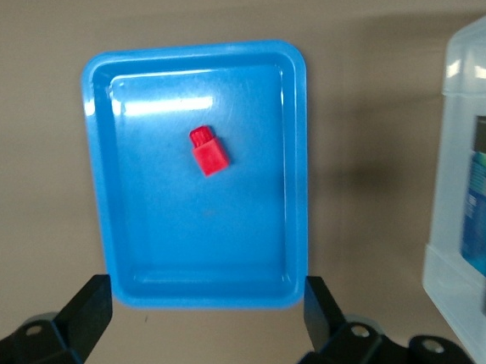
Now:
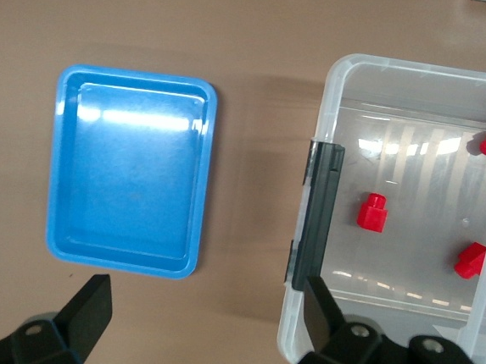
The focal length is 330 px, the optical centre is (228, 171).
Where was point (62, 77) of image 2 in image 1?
[86, 74]
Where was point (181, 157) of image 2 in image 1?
[262, 151]
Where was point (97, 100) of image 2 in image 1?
[136, 96]
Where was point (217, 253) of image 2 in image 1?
[328, 265]
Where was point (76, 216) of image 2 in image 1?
[139, 249]
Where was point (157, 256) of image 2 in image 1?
[250, 281]
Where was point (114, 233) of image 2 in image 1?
[191, 262]
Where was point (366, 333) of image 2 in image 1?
on the gripper
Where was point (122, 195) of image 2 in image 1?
[192, 213]
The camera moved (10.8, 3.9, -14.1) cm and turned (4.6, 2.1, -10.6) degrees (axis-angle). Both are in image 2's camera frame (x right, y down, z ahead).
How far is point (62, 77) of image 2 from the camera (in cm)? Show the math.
In image 1: (86, 74)
Lens distortion: small
With the camera's turn undone = (86, 74) rotated by (-4.6, -2.1, 10.6) degrees = (93, 76)
Disparity in x = 93 - 62 = 31 px
Pixels from centre = 93 - 228 = -135 px
Depth = (focal length * move right - pixels from centre * move ahead) / disparity = (330 * 10.8 - (-135) * (-14.1)) / 31 = (3564 - 1903.5) / 31 = 1660.5 / 31 = 53.6 cm
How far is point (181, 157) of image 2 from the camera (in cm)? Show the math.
In image 1: (262, 151)
Lens distortion: small
With the camera's turn undone = (262, 151) rotated by (-4.6, -2.1, 10.6) degrees = (250, 183)
Disparity in x = 250 - 181 = 69 px
Pixels from centre = 250 - 228 = 22 px
Depth = (focal length * move right - pixels from centre * move ahead) / disparity = (330 * 10.8 - 22 * (-14.1)) / 69 = (3564 - (-310.2)) / 69 = 3874.2 / 69 = 56.1 cm
